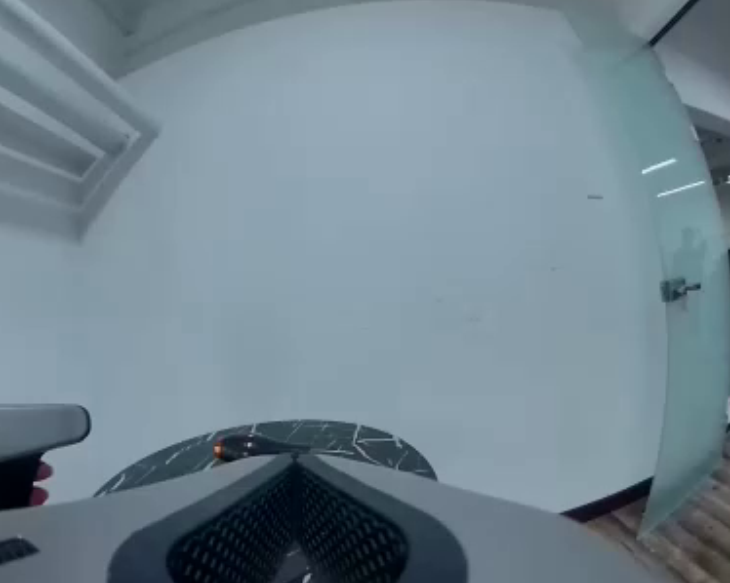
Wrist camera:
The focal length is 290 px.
The vector from point (418, 90) to the table at (336, 441) has a length of 125 cm.
The distance from the camera to the table at (336, 441) is 73 cm.
From the viewpoint of this photo, point (215, 141) is 99 cm away.
In camera coordinates, point (149, 53) has a depth of 98 cm.
The direct distance between point (149, 53) and point (486, 186) works out to 166 cm.
